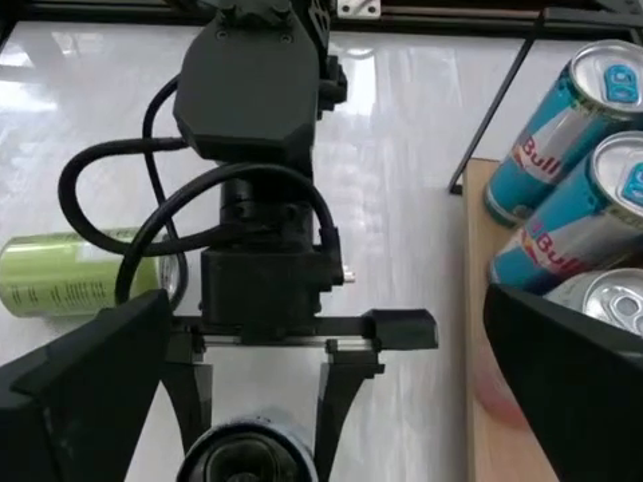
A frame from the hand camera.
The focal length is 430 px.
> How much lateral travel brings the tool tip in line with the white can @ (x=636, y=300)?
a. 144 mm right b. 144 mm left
a
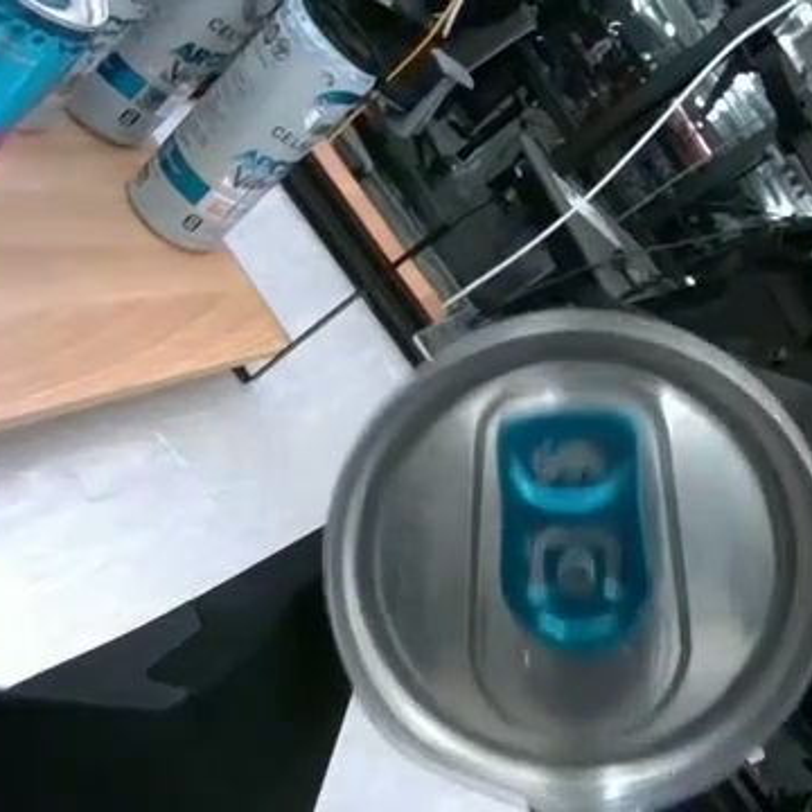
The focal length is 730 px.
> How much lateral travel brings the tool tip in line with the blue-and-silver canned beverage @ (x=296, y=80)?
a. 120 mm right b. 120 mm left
b
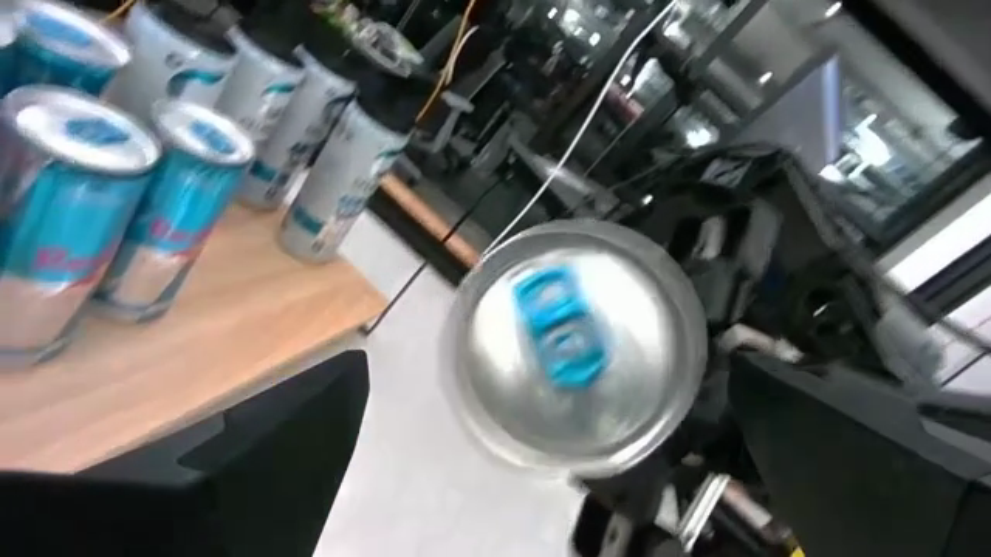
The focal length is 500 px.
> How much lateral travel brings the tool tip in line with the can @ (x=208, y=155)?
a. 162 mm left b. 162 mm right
a
